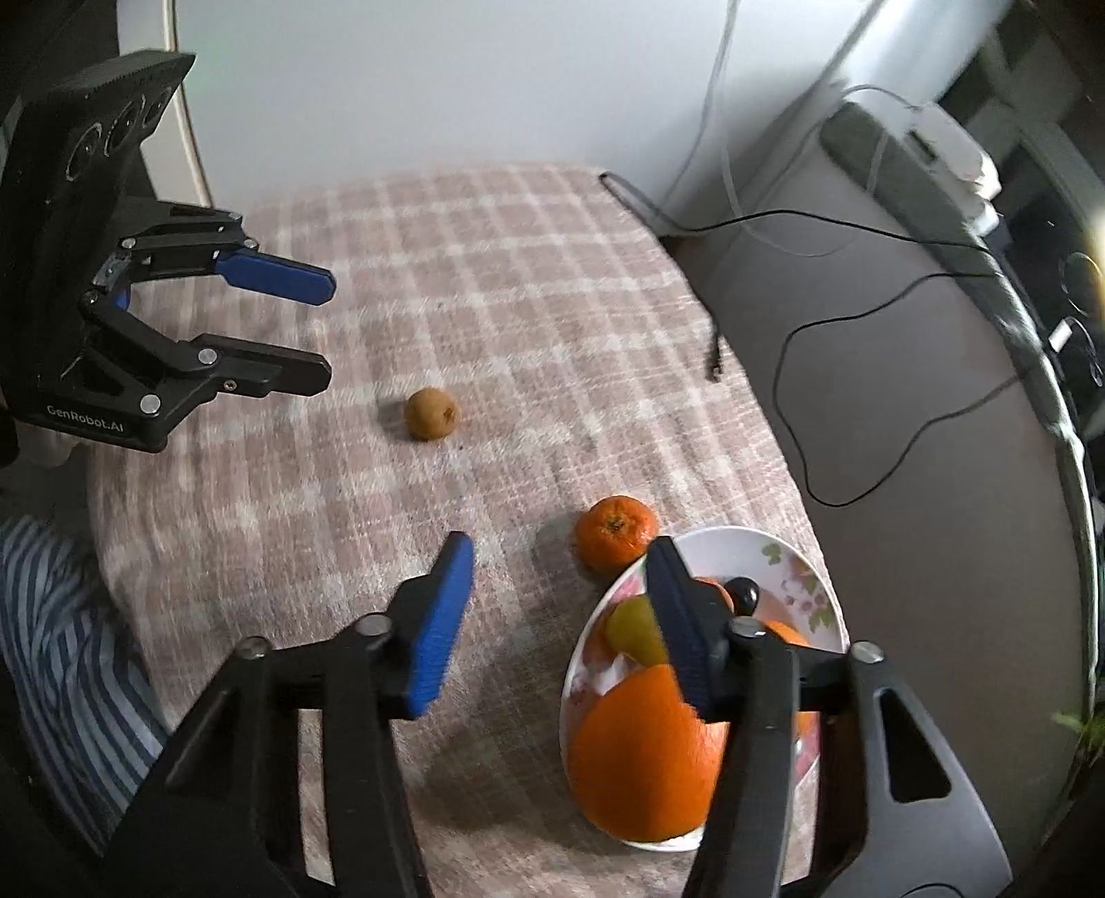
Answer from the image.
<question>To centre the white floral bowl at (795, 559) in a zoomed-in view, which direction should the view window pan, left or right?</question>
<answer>right</answer>
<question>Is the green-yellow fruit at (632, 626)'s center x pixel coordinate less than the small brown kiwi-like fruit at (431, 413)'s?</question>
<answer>no</answer>
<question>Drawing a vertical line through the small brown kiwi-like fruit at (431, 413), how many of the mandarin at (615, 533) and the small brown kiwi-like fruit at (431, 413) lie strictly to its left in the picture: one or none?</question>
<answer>none</answer>
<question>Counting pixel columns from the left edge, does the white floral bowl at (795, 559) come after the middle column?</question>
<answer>yes</answer>
